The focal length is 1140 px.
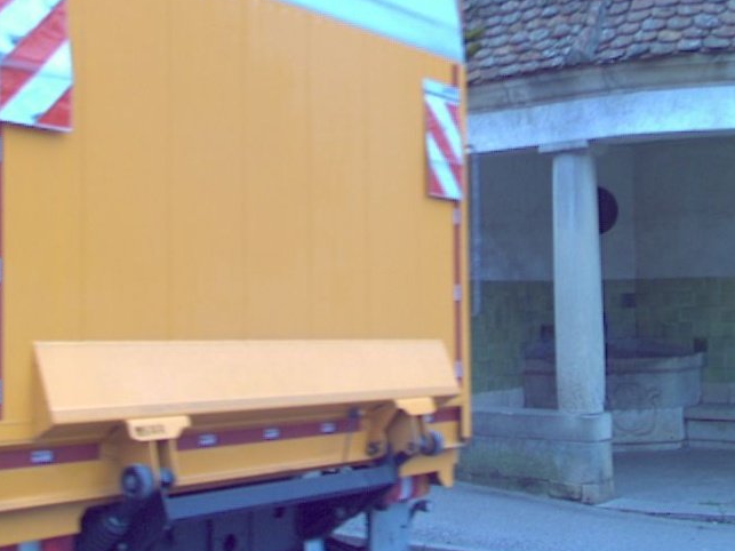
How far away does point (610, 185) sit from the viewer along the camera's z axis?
4377 millimetres

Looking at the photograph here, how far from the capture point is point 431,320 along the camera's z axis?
337cm

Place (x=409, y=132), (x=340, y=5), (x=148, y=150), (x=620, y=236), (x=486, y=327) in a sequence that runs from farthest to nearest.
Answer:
(x=620, y=236) → (x=486, y=327) → (x=409, y=132) → (x=340, y=5) → (x=148, y=150)

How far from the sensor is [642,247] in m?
4.50

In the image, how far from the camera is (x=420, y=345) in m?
3.26

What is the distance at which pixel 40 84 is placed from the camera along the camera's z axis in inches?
103

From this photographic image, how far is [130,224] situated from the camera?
2584 millimetres

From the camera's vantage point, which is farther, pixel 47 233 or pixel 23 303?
pixel 23 303

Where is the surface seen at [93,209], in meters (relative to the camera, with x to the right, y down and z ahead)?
(-0.60, -0.14, 2.43)

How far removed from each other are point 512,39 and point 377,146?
93 centimetres

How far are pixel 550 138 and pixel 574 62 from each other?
37 centimetres

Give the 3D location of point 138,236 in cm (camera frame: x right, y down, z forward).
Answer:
(-53, -9, 259)

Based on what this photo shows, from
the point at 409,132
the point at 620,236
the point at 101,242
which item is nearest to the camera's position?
the point at 101,242

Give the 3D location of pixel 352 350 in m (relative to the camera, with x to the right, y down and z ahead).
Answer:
(-0.05, 0.19, 2.98)

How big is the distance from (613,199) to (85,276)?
2.60 m

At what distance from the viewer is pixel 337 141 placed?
305cm

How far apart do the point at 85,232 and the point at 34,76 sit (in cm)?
42

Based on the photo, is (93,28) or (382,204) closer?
(93,28)

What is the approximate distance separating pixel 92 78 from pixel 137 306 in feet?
1.68

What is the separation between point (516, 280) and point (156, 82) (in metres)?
1.60

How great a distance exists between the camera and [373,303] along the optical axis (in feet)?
10.3

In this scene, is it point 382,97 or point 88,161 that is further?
point 382,97

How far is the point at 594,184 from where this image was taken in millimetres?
4309
